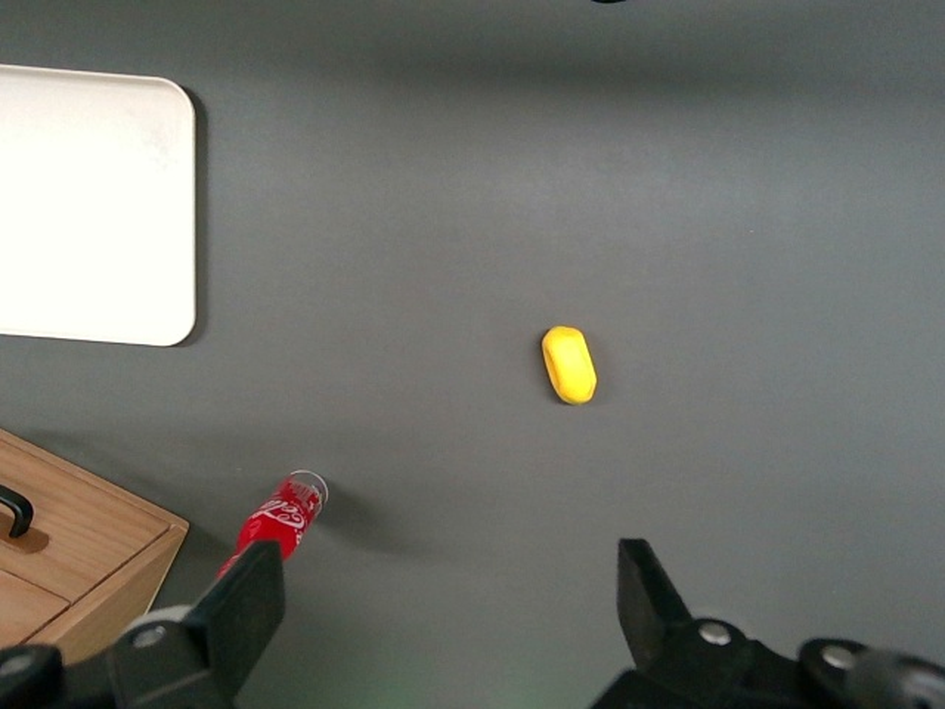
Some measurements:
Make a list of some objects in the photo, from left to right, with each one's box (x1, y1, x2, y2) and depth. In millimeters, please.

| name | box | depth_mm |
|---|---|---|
| white tray | [0, 65, 195, 346] | 574 |
| wooden box | [0, 431, 188, 663] | 523 |
| red soda can | [217, 470, 328, 578] | 578 |
| yellow object | [542, 326, 597, 405] | 563 |

